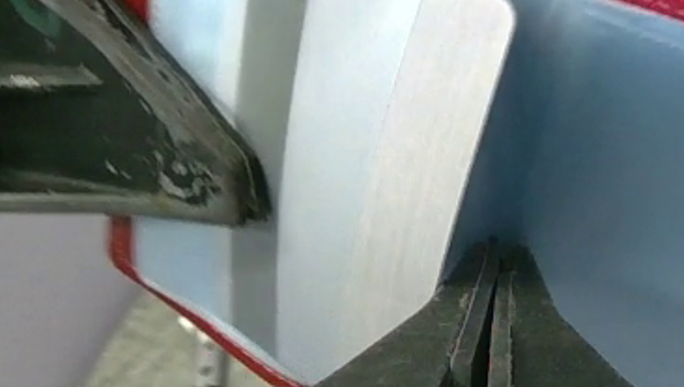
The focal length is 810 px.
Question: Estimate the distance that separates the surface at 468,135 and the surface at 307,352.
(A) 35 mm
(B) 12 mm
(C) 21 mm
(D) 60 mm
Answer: D

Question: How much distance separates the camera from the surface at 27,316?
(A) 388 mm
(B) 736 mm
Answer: B

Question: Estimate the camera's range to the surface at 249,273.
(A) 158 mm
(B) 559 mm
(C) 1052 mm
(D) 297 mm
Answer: A

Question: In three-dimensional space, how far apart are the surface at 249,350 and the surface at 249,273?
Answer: 19 mm

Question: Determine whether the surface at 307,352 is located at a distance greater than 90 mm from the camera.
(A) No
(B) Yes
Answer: B

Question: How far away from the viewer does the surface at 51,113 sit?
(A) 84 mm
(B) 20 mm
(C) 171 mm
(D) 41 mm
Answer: C

